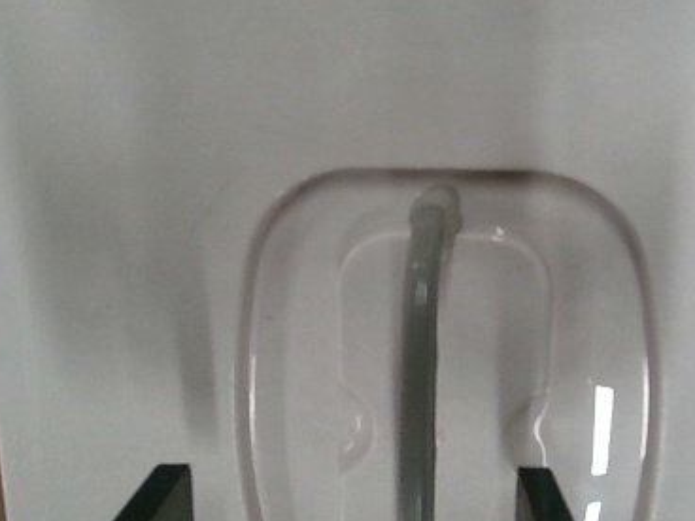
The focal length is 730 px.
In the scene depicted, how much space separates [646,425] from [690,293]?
35 mm

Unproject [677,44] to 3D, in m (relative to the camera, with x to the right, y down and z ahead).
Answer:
(0.072, -0.047, 0.154)

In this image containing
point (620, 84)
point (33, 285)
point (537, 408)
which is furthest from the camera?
point (33, 285)

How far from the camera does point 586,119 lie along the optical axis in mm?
164

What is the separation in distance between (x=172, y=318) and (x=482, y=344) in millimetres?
82

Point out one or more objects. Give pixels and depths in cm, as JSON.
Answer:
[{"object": "recessed grey handle", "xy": [427, 404], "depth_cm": 18.7}, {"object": "lid", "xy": [354, 27], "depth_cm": 17.1}]

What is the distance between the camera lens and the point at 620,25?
157mm

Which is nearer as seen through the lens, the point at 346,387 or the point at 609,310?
the point at 609,310

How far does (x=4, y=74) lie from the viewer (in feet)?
0.621

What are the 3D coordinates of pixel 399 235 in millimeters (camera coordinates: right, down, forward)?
(13, -6, 181)

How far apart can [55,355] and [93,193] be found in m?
0.047

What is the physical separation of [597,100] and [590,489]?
0.318 feet

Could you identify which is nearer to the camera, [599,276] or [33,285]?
[599,276]

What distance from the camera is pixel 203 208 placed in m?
0.191

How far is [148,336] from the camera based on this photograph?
202 millimetres

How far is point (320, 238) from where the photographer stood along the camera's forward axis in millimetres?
187

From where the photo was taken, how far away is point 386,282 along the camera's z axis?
184 millimetres

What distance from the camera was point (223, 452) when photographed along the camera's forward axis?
204 mm
